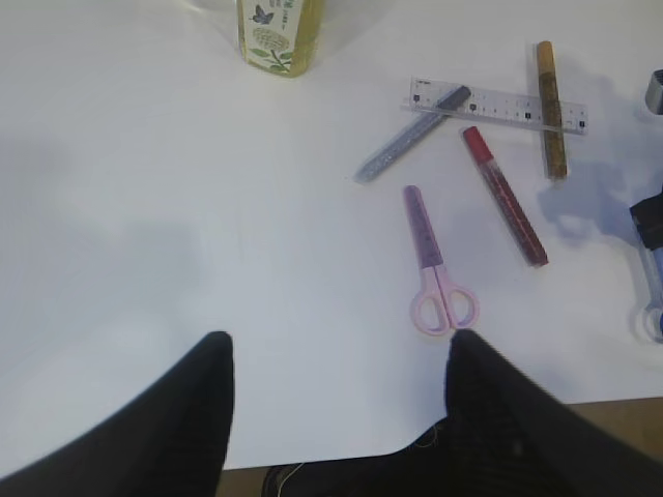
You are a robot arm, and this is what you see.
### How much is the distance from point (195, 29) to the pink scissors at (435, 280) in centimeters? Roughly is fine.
approx. 29 centimeters

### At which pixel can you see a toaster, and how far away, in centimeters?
not in this picture

